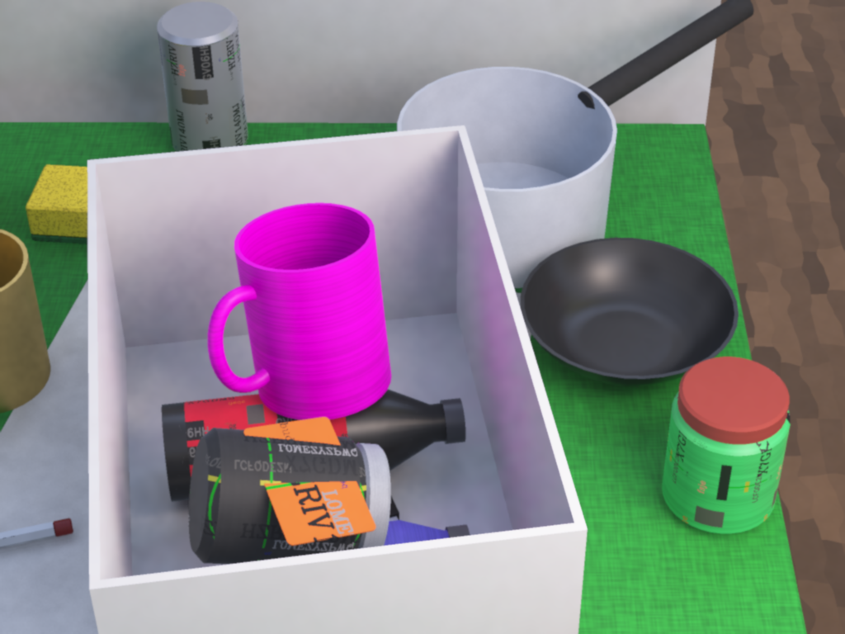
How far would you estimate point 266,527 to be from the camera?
963 millimetres

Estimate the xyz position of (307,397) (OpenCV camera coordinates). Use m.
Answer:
(-0.073, 0.051, 1.074)

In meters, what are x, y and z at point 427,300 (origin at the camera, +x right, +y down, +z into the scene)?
(0.004, -0.013, 1.264)

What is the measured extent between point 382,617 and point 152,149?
654 mm

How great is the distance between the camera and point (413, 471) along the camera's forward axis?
3.775 feet

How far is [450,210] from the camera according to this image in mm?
1211

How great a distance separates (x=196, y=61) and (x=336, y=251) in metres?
0.322

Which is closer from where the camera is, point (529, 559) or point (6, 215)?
point (529, 559)

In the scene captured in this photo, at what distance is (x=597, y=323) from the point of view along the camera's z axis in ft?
4.151

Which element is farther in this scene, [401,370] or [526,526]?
[401,370]

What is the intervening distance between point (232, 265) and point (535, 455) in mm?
326

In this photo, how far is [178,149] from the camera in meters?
1.430

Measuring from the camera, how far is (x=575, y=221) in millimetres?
1280

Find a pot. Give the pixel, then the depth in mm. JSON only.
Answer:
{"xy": [549, 139], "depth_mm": 1395}

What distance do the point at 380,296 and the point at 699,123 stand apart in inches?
22.08

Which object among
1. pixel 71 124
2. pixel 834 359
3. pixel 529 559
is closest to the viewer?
pixel 529 559

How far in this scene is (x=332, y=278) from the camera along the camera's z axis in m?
1.032

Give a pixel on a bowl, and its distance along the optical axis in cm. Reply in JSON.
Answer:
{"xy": [628, 310], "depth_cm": 127.6}

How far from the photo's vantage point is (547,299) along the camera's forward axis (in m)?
1.261
